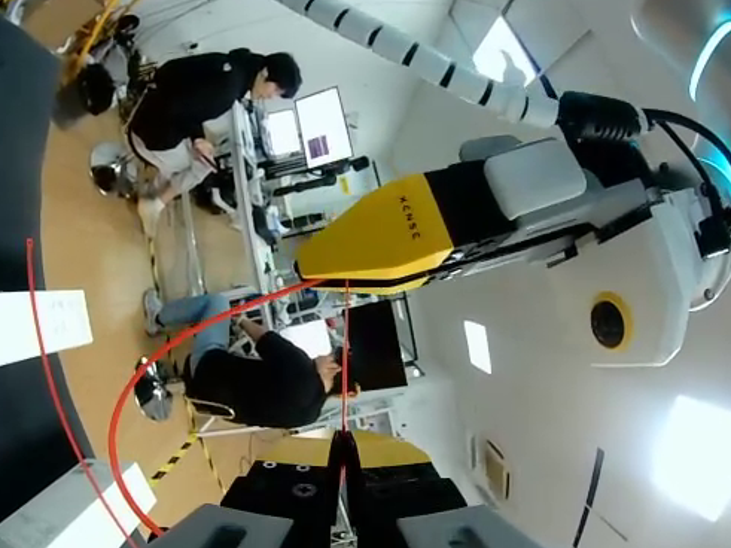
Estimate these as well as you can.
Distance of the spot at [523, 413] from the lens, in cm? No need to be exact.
approximately 260 cm

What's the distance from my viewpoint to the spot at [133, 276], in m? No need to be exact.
approximately 1.44 m

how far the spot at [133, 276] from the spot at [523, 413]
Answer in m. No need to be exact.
approximately 3.41 m

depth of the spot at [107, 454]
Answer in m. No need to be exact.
approximately 0.84 m

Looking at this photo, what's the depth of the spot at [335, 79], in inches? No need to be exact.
approximately 119 in

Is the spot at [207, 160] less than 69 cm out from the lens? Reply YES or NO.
NO

